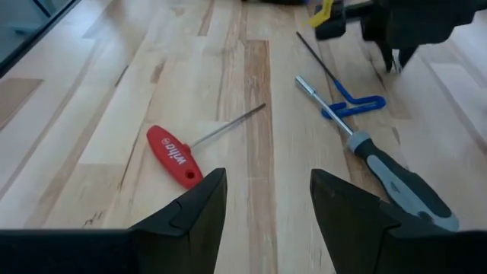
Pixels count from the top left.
The slim red tool handle at (171, 151) is on the left or the right of the end effector?
Options: left | right
left
Along the approach vector, what's the offset from the TCP to the slim red tool handle at (171, 151)?
Options: 55 millimeters | 98 millimeters
98 millimeters
